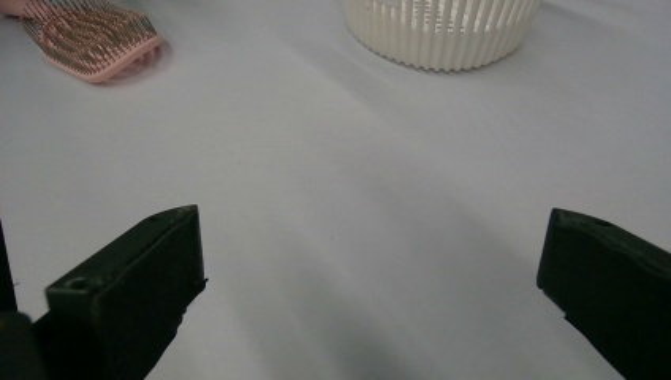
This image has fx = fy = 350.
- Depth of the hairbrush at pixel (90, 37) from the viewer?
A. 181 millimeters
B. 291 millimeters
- B
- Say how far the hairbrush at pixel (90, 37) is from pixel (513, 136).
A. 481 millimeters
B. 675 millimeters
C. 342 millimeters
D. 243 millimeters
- C
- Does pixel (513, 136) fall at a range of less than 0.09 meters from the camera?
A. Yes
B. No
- B
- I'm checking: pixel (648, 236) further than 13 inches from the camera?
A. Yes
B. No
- B
